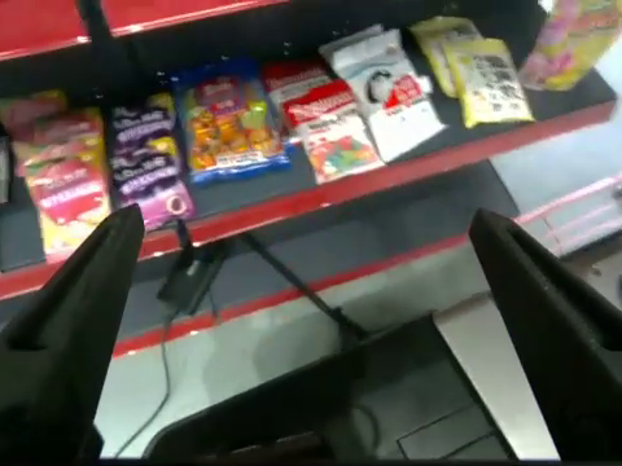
[request] What depth would a depth sensor at the camera report for the point at [482, 52]?
[reply] 84.7 centimeters
[request] Distance of the point at [227, 39] from the lens?
[reply] 74.0 centimeters
[request] depth of the point at [328, 255]
[reply] 109.9 centimeters
[request] distance camera the point at [595, 196]
[reply] 133.8 centimeters
[request] Depth order question: does the point at [583, 189] come after the point at [175, 328] going away from the camera? Write 1 for yes and 0 for no.
[reply] 1
[request] Report the point-to-point distance between the point at [227, 39] and the point at [500, 22].
[reply] 57.9 centimeters
[request] how far away is the point at [500, 22] from the camera in this shot
[reply] 91.6 centimeters
